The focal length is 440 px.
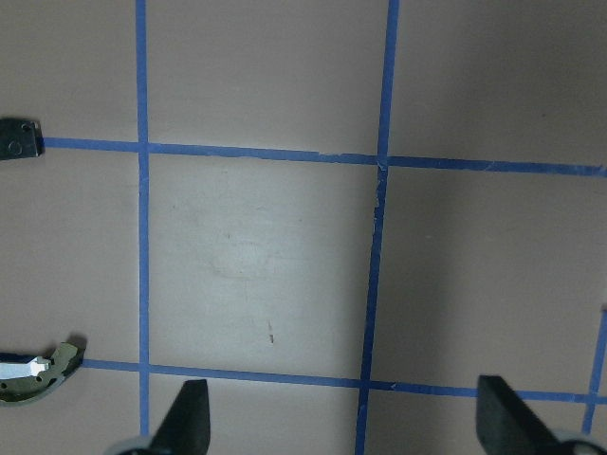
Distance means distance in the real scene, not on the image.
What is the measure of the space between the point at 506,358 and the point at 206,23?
457 mm

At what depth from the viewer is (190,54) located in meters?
0.43

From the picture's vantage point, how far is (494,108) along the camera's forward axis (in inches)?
16.64

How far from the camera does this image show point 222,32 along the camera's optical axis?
0.42 m

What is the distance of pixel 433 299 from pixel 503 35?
0.865ft

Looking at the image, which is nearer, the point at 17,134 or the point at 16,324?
the point at 17,134

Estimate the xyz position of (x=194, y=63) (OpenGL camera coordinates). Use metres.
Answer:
(-0.108, 0.162, -0.428)

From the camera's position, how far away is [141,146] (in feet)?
1.46

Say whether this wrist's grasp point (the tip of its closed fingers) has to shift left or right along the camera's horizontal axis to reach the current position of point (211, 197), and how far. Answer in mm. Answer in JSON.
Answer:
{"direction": "left", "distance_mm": 109}

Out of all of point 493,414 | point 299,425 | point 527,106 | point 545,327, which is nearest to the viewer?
point 493,414

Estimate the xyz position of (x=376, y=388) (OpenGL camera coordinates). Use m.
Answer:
(0.076, -0.173, -0.478)

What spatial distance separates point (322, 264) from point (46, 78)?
1.096 ft

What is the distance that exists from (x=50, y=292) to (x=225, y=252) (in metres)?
0.20

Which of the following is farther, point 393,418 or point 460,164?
point 393,418

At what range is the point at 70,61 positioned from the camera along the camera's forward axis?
1.420 feet

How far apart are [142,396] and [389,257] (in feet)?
1.03

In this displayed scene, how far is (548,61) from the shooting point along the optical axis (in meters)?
0.41

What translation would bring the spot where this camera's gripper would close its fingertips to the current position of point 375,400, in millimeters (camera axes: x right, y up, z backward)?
(63, -130, -320)

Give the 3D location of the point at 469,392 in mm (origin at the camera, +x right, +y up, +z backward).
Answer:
(175, -176, -473)

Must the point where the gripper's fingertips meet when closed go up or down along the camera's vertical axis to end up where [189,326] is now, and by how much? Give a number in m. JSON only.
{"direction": "down", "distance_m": 0.048}

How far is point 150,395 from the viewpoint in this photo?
49.1 centimetres

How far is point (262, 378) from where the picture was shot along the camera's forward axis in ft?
1.58

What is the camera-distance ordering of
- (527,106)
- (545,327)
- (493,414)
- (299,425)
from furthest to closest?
(299,425)
(545,327)
(527,106)
(493,414)

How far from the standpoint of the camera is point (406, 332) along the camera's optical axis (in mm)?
465

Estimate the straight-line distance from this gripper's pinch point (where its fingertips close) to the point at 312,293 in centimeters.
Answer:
30.2

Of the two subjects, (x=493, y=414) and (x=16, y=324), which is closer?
(x=493, y=414)

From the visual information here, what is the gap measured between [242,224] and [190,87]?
144 millimetres
